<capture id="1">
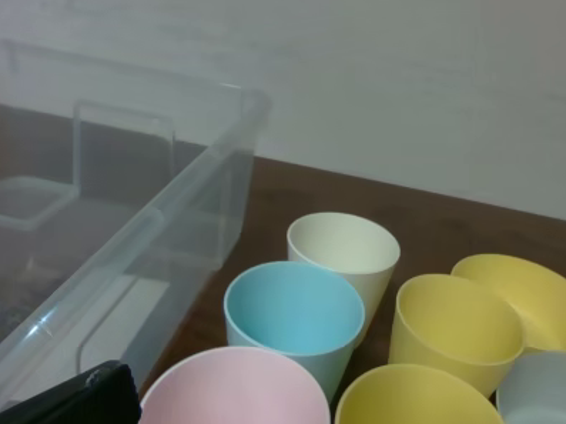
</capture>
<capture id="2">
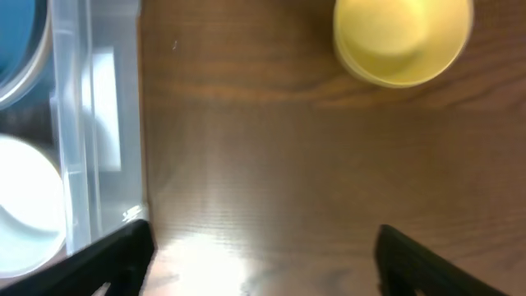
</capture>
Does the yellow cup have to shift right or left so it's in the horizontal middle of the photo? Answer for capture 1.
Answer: left
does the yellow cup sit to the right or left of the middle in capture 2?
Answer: right
